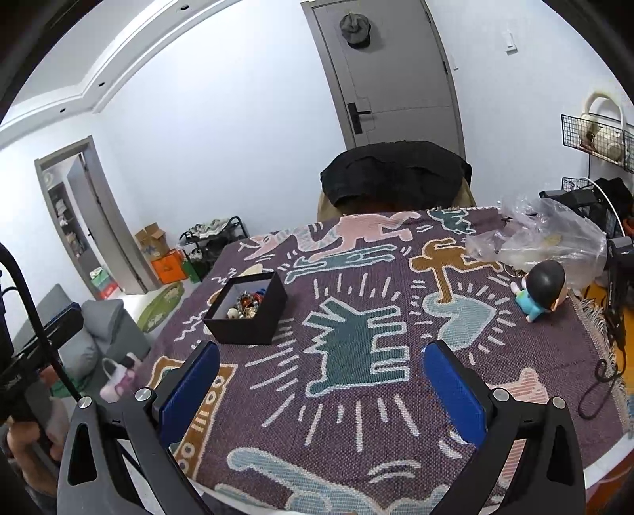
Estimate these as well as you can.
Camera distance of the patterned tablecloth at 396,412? approximately 22.6 cm
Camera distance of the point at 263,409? approximately 26.9 cm
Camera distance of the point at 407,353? approximately 28.5 cm
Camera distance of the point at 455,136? approximately 139.1 cm
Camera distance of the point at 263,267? approximately 57.5 cm
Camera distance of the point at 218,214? approximately 205.6 cm
